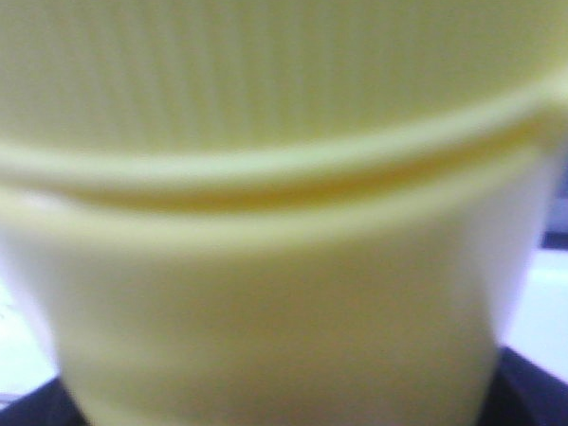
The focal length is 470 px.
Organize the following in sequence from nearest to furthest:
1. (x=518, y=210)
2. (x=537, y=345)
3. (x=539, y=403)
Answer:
(x=539, y=403)
(x=518, y=210)
(x=537, y=345)

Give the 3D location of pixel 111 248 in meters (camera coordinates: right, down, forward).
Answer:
(-0.042, 0.009, 0.115)

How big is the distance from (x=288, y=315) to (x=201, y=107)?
0.057 m

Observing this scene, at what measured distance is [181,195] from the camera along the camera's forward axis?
124 mm

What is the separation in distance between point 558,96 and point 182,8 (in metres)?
0.153

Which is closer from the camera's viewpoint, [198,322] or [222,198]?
[198,322]

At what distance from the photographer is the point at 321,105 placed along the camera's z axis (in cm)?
11.7

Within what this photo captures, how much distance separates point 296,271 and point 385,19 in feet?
0.204

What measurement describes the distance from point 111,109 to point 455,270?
0.106m

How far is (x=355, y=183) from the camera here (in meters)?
0.130

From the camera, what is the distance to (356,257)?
110 mm

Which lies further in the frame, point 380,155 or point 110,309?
point 380,155

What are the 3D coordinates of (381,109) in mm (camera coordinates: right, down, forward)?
(26, -28, 125)

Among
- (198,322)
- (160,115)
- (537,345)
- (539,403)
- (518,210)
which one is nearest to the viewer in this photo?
(539,403)

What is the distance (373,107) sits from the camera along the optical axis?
12.3cm

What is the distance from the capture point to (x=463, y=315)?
0.454 ft

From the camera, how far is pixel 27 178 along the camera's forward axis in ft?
0.434

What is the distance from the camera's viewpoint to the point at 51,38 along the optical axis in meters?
0.110

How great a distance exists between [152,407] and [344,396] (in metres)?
0.041

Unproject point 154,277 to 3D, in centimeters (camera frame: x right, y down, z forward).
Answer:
(-3.0, 1.5, 10.7)

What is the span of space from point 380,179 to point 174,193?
5.7cm

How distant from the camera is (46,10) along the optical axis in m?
0.106
